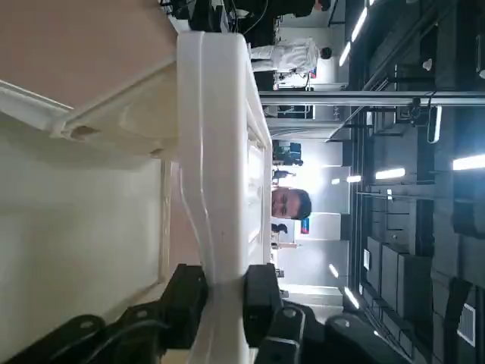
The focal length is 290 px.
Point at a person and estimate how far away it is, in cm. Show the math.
Position in the image: (291, 203)
Edges: (290, 218), (292, 188)
Size in the image = √((292 − 290)² + (218 − 188)²) = 30 px
True size ≈ 16.5 cm
Depth = focal length × true size ÷ size in the image = 290 × 16.5 ÷ 30 = 159.5 cm
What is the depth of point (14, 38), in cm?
26.2
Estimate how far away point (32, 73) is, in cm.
28.1
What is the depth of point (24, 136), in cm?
26.1
